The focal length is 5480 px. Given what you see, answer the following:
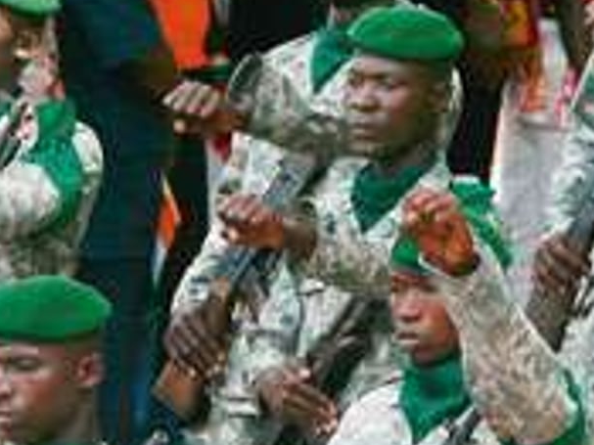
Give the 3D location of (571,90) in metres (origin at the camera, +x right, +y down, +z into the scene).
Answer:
(0.89, -0.43, 17.77)

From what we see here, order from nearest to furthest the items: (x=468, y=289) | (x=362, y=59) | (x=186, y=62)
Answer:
1. (x=468, y=289)
2. (x=362, y=59)
3. (x=186, y=62)

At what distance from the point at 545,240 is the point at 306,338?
1.02 m

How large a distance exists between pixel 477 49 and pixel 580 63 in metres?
0.58

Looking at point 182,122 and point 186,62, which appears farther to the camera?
point 186,62

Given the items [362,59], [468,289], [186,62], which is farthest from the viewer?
[186,62]

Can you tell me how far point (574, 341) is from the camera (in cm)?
1432

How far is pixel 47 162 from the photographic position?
13692 mm

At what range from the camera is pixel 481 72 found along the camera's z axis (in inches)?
678

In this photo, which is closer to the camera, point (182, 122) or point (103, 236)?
point (182, 122)

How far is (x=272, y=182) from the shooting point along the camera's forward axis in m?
13.9

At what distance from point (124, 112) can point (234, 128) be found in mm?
2337

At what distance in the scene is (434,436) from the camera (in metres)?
12.0

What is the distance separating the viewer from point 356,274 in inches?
516

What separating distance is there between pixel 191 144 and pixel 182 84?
3.24 m

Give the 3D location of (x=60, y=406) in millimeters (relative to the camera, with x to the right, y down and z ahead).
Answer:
(-510, 396, 11822)

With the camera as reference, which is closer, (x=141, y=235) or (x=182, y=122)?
(x=182, y=122)

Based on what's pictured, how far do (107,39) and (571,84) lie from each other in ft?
9.43

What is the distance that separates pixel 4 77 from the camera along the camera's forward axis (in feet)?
45.5

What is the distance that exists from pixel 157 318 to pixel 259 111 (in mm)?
2699

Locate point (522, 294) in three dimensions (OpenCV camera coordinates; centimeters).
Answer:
(71, 23, 1740)

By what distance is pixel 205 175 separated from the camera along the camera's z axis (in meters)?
17.1

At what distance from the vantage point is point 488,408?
11.6 meters
